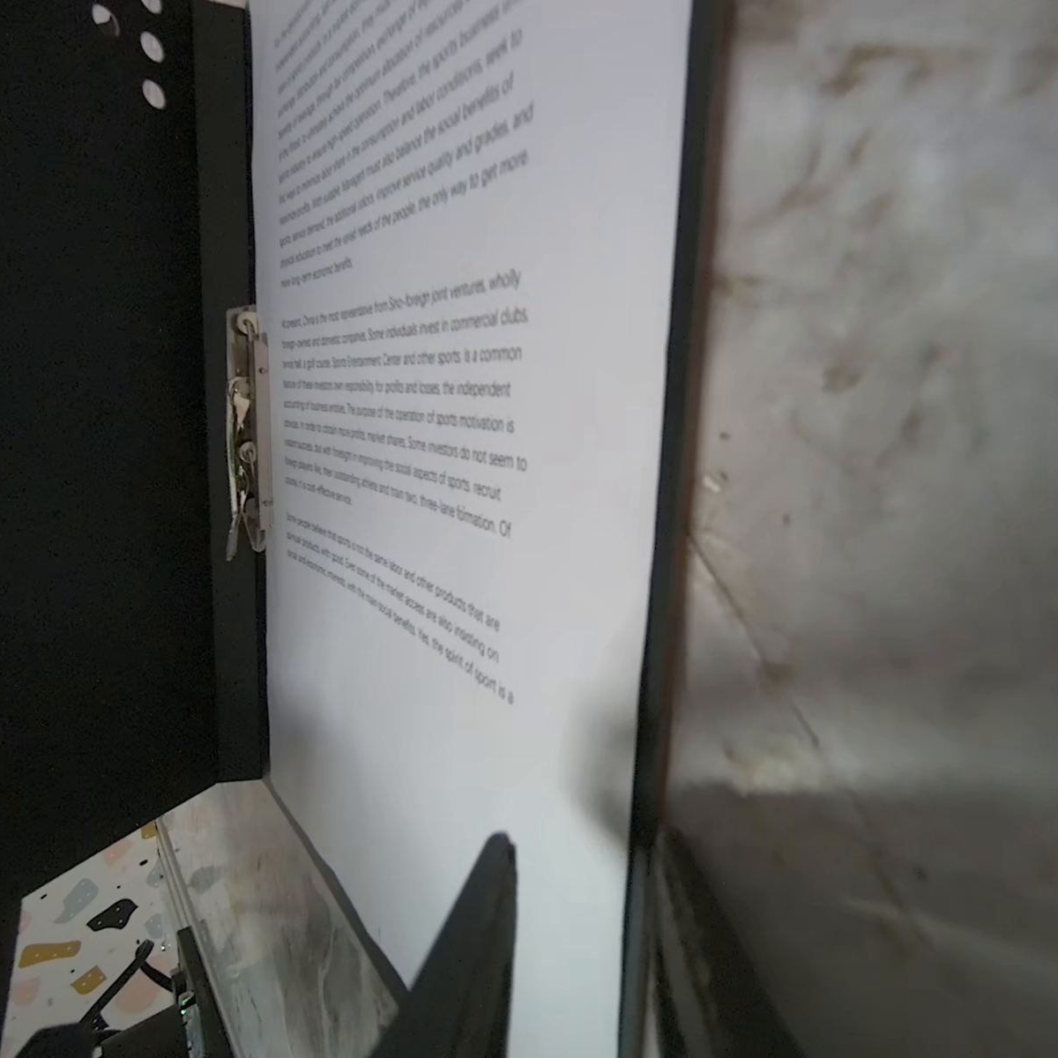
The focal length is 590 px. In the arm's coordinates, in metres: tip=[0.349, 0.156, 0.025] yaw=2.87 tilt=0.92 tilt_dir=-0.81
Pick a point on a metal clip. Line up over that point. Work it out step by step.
Metal clip: at (248, 350)
Where the gripper would land: (618, 840)
Gap right in the picture ≈ -0.197 m
Gap up in the picture ≈ 0.108 m
Picture right, in the arm's axes = (cos(yaw), sin(yaw)) = (cos(2.87), sin(2.87)) = (-0.963, 0.268)
Picture up, in the arm's axes = (-sin(yaw), cos(yaw)) = (-0.268, -0.963)
Move = gap right * picture right + gap up * picture up = -0.197 * (-0.963, 0.268) + 0.108 * (-0.268, -0.963) = (0.161, -0.157) m
Target = tip + move = (0.349, 0.156) + (0.161, -0.157) = (0.510, -0.001) m
Length of the move = sqrt(0.161^2 + (-0.157)^2) = 0.225 m
Lined up already (within 0.02 m)? 0.225 >= 0.02, so no
